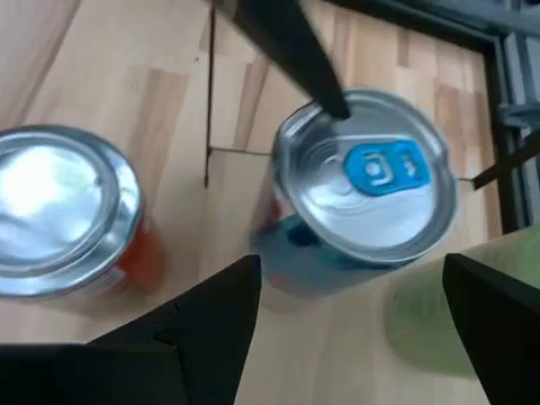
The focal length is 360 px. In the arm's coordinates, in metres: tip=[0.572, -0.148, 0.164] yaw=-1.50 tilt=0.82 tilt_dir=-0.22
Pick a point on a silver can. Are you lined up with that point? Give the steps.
Silver can: pixel (61, 241)
Spot straight below the gripper: (359, 265)
Offset right in the image ≈ -0.093 m
Offset up in the image ≈ 0.010 m
Image right, in the arm's axes = (cos(yaw), sin(yaw)) = (cos(-1.50), sin(-1.50)) = (0.071, -0.997)
Image up, in the arm's axes = (-sin(yaw), cos(yaw)) = (0.997, 0.071)
Move = offset right × image right + offset up × image up = -0.093 × (0.071, -0.997) + 0.010 × (0.997, 0.071) = (0.003, 0.093) m
Goal = tip + move = (0.572, -0.148) + (0.003, 0.093) = (0.575, -0.055) m
Length of the move = √(0.003² + 0.093²) = 0.093 m
Lined up (within 0.02 m)? 0.093 ≥ 0.02, so no
